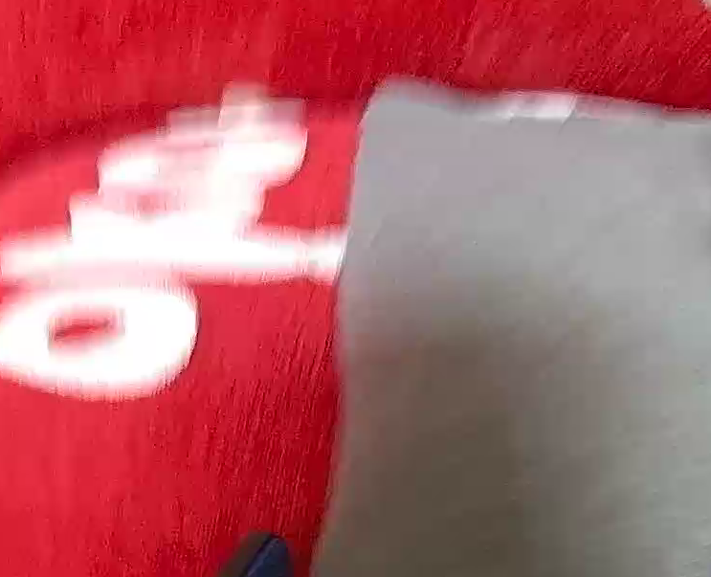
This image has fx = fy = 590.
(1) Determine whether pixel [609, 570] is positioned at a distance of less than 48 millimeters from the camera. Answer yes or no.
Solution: No.
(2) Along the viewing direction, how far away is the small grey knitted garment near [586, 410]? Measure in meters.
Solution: Around 0.136 meters.
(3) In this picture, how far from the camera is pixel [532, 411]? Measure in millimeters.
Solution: Around 141 millimeters.
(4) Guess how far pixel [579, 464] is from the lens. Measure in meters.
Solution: Around 0.126 meters.
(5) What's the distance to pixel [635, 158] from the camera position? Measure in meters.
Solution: Around 0.218 meters.
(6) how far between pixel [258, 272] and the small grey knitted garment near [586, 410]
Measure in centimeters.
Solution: Around 15.6 centimeters.
